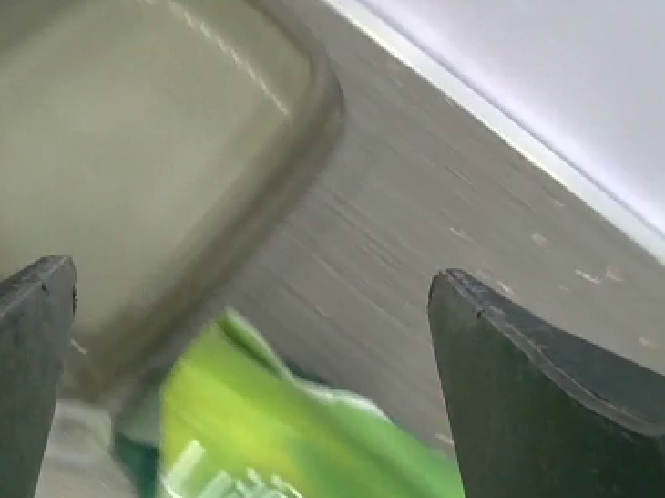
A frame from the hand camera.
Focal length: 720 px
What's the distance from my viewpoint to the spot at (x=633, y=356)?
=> About 0.636 m.
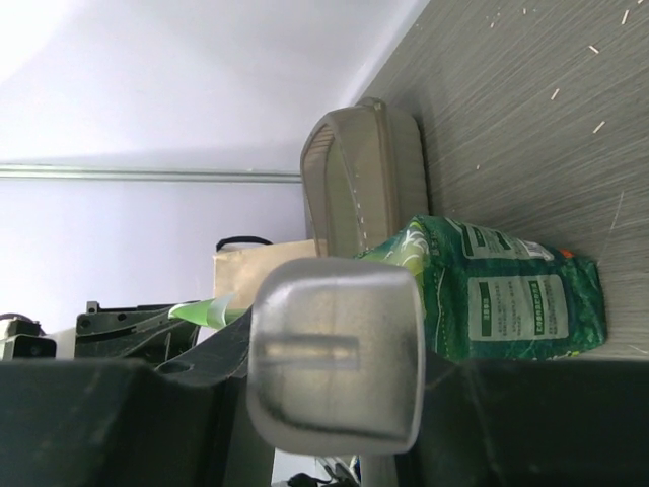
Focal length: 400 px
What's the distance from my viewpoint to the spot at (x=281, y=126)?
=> About 0.896 m.
